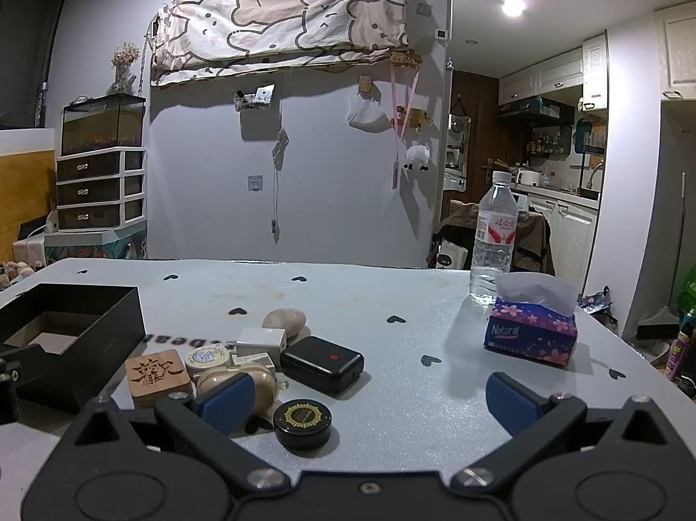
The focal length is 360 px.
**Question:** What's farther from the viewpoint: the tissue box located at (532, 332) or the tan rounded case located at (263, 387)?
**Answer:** My answer is the tissue box.

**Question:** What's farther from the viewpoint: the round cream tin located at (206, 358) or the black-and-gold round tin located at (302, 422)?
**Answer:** My answer is the round cream tin.

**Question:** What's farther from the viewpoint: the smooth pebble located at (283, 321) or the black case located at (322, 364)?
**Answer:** My answer is the smooth pebble.

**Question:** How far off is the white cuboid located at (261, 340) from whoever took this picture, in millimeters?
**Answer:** 376 millimeters, roughly.

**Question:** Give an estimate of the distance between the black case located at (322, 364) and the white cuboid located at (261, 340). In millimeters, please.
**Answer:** Roughly 80 millimeters in a straight line.

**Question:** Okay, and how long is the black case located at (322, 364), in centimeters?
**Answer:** 8.3 centimeters, roughly.

